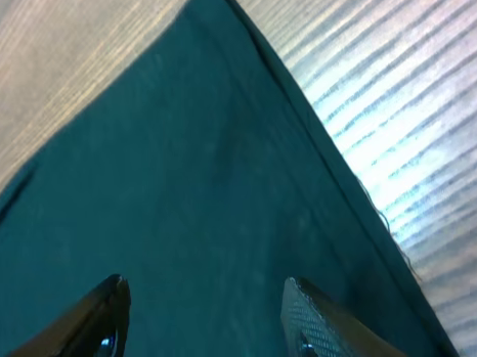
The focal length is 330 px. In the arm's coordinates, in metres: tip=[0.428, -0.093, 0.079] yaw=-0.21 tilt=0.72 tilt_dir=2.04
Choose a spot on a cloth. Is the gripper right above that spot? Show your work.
Cloth: at (190, 192)
Where the gripper would land: (286, 256)
Offset right in the picture ≈ -0.058 m
Offset up in the picture ≈ 0.035 m
Picture right, in the arm's axes = (cos(yaw), sin(yaw)) = (cos(-0.21), sin(-0.21)) = (0.978, -0.208)
Picture up, in the arm's axes = (-sin(yaw), cos(yaw)) = (0.208, 0.978)
Move = offset right · picture right + offset up · picture up = -0.058 · (0.978, -0.208) + 0.035 · (0.208, 0.978) = (-0.049, 0.046) m
Goal = tip + move = (0.428, -0.093) + (-0.049, 0.046) = (0.379, -0.047) m
Length of the move = √((-0.049)² + 0.046²) = 0.067 m
Lined up (within 0.02 m)? 0.067 ≥ 0.02, so no
